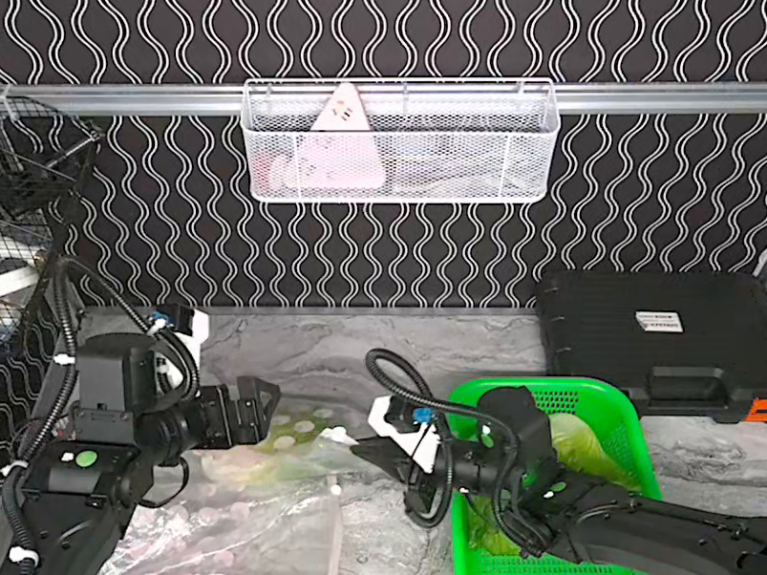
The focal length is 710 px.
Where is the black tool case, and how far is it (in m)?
(713, 347), 1.090 m
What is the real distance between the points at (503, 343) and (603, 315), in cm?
16.6
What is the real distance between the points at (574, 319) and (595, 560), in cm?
56.4
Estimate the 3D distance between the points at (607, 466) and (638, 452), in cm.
6.5
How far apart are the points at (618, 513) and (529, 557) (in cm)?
10.1
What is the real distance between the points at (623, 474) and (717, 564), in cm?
40.4
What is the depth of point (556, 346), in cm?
110.2
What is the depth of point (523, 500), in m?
0.691
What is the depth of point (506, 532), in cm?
69.1
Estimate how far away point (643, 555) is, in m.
0.595
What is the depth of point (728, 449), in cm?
105.6
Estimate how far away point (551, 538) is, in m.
0.663
